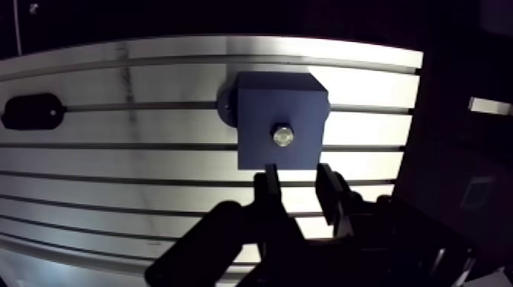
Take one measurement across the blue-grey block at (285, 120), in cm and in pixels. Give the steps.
Actual size: about 7.4 cm
Edges: (237, 120), (325, 120)
Size in pixels = 325 - 237 = 88 px
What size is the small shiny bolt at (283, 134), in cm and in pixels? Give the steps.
Actual size: about 1.8 cm
Edges: (283, 124), (283, 146)
Size in pixels = 146 - 124 = 22 px
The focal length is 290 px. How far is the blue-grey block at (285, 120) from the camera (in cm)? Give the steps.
Distance = focal length * actual size / size in pixels = 290 * 7.4 / 88 = 24.4 cm
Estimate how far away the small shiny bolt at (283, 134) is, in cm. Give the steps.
Distance = focal length * actual size / size in pixels = 290 * 1.8 / 22 = 23.7 cm
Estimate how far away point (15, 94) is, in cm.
29.5
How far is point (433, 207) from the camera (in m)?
1.59
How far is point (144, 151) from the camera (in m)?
0.34
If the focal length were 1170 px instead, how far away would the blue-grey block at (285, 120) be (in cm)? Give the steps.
Distance = focal length * actual size / size in pixels = 1170 * 7.4 / 88 = 98.4 cm
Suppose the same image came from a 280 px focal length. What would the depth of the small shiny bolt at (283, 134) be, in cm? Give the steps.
Distance = focal length * actual size / size in pixels = 280 * 1.8 / 22 = 22.9 cm
